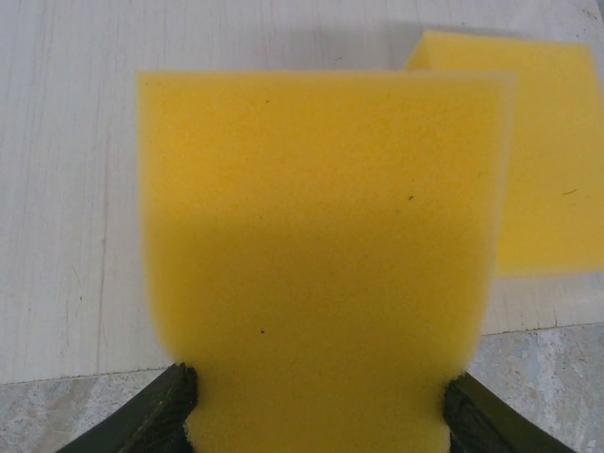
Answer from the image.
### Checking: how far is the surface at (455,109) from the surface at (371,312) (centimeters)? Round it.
4 centimeters

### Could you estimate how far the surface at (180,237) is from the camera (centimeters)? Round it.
7 centimeters

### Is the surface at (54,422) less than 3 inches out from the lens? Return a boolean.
false

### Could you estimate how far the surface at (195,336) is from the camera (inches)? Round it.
3 inches

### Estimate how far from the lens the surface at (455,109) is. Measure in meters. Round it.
0.06 meters

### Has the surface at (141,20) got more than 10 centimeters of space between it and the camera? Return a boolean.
true

